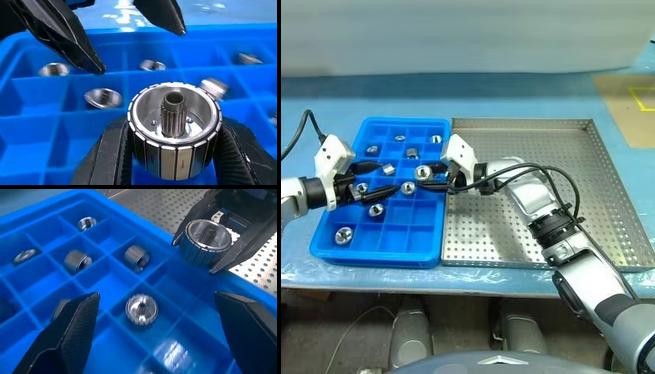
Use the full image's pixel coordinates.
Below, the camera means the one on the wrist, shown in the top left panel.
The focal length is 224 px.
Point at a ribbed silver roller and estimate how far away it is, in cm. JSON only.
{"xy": [173, 127], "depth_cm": 8.1}
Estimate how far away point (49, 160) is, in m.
0.140
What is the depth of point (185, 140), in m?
0.076
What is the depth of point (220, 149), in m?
0.082
